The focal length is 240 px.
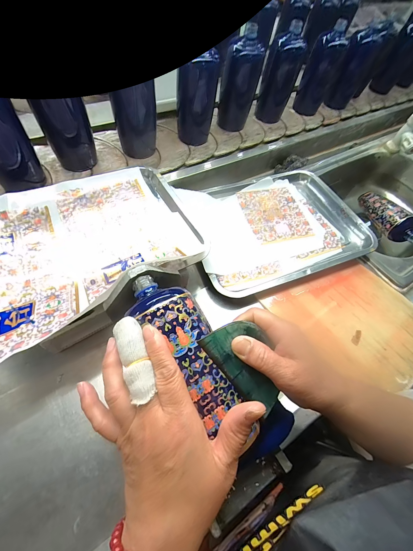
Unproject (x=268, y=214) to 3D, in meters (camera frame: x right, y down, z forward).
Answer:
(0.132, -0.131, 0.510)

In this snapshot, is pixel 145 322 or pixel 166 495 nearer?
pixel 166 495

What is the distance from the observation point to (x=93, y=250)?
1.223 ft

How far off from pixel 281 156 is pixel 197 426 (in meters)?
0.663

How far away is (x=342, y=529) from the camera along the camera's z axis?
16.2 centimetres

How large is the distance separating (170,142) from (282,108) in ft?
1.095

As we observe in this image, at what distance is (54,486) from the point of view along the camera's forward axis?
0.853 feet

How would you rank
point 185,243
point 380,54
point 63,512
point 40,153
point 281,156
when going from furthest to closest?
1. point 380,54
2. point 281,156
3. point 40,153
4. point 185,243
5. point 63,512

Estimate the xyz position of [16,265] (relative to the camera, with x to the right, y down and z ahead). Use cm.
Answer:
(-27.2, -1.4, 34.1)

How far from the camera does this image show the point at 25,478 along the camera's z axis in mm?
263

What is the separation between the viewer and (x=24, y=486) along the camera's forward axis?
0.259 m

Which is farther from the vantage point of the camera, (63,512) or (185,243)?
(185,243)

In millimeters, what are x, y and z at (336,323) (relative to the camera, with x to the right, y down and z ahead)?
(210, 78, 386)

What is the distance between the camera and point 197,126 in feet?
1.814

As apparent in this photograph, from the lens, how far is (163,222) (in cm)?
41.1

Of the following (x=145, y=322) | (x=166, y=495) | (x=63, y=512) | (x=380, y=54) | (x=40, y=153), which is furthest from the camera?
(x=380, y=54)

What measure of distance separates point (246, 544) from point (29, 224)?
0.481 meters

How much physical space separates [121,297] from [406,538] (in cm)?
31.0

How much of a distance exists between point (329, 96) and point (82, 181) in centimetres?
82.0

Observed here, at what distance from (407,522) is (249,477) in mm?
147

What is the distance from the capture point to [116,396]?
0.620 ft

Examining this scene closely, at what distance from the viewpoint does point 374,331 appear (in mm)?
383

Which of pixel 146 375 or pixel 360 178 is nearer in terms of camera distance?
pixel 146 375
